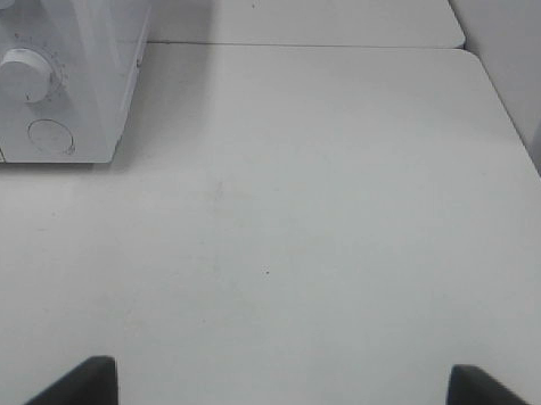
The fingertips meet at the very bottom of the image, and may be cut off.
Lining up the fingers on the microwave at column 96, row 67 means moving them 14.2cm to the left and 4.7cm up.
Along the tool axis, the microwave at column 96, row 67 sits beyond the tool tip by 37.0cm.
